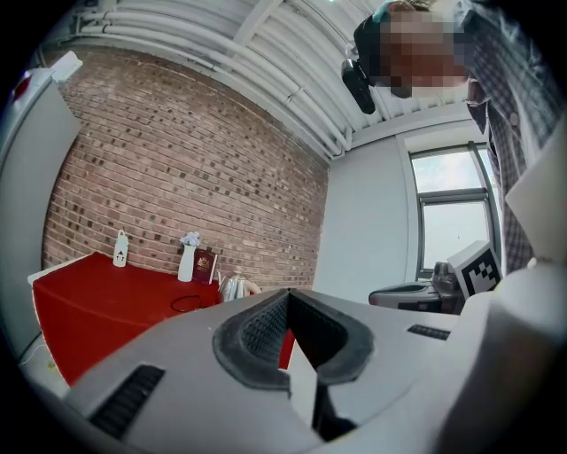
> Give a pixel on a vase, and its distance along the optical axis in millimetres.
(x=187, y=259), 731 mm
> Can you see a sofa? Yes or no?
No.
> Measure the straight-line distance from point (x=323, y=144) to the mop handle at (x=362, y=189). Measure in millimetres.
I don't see a mop handle.
> Point (x=397, y=191) or point (x=380, y=301), farther from camera?
That's point (x=397, y=191).
> Looking at this photo, what's the depth of point (x=328, y=157) in millimetres?
I'd say 1938 mm.
